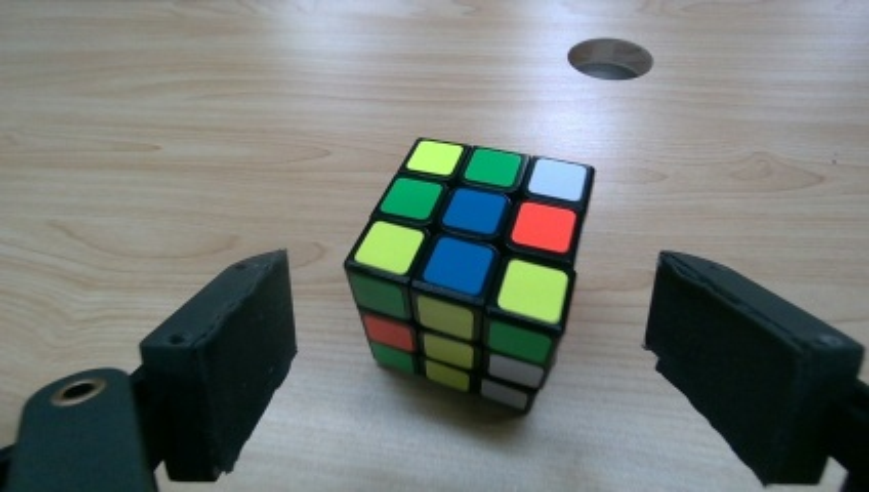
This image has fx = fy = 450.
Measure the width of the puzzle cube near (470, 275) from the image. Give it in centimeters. 5.7 cm
